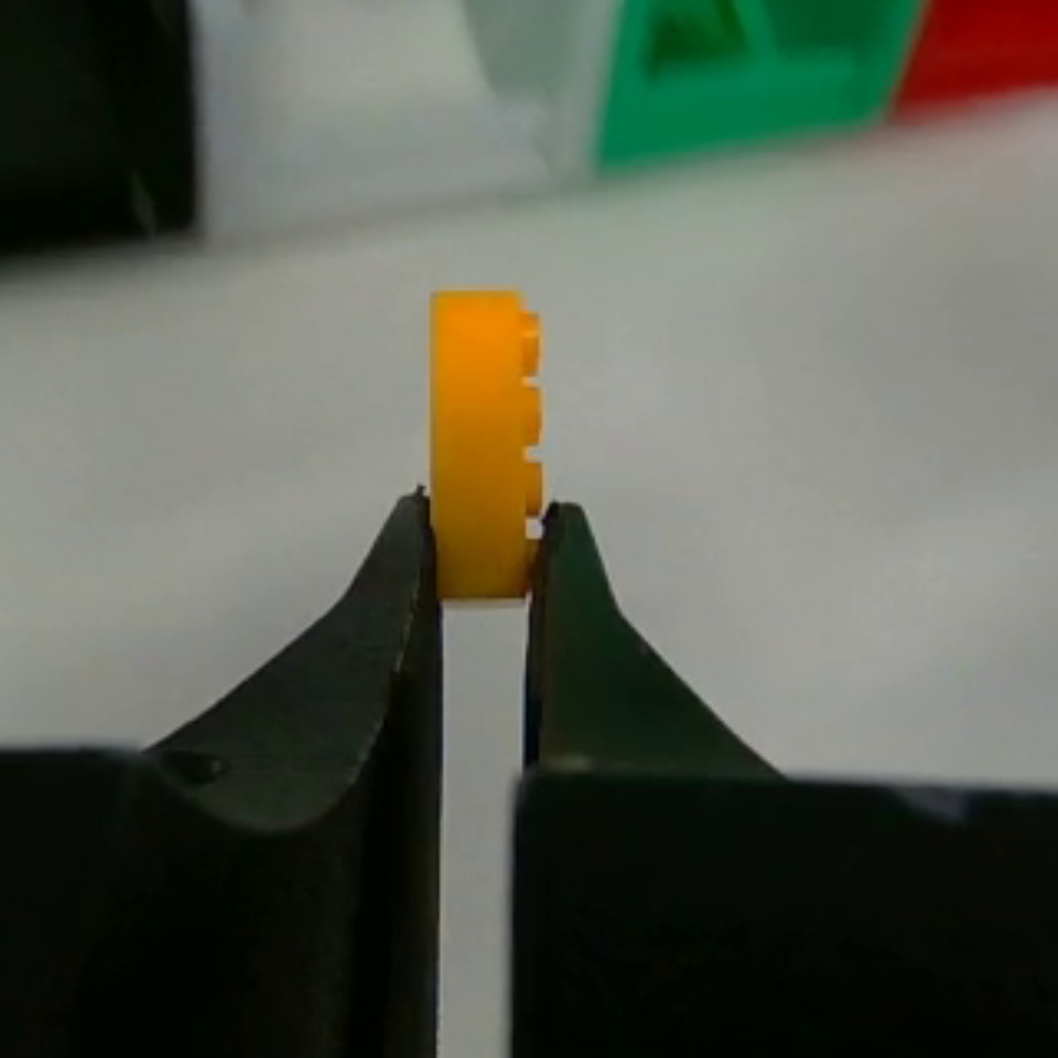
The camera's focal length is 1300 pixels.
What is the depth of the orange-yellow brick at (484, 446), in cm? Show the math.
Actual size ≈ 1.1 cm
Edges: (431, 446), (537, 446)
Size in pixels = 537 - 431 = 106 px
Depth = focal length × actual size / size in pixels = 1300 × 1.1 / 106 = 13.5 cm
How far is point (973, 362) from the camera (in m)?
0.488
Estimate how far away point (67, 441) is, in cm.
35.0
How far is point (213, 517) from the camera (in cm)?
36.1
